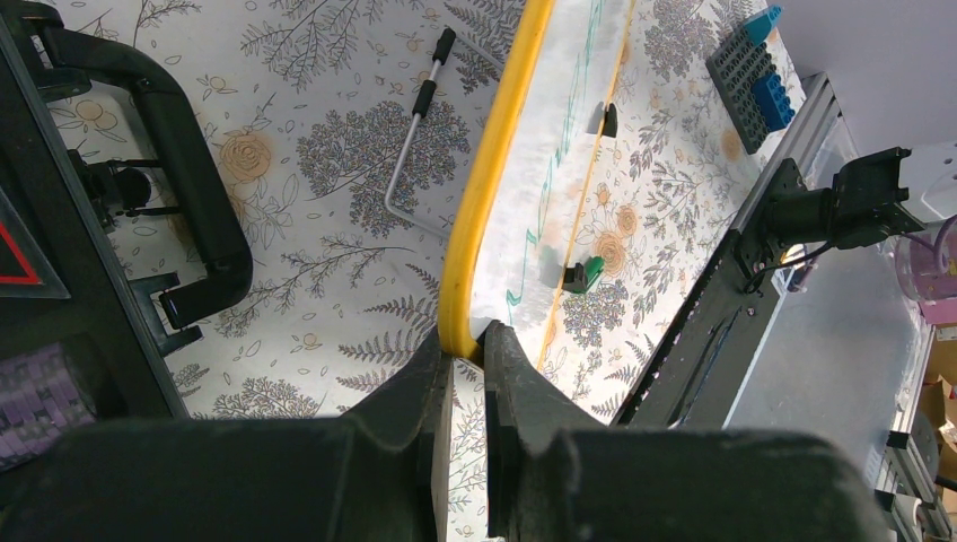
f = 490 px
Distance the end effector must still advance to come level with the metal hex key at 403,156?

7.9 inches

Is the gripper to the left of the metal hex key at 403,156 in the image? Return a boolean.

false

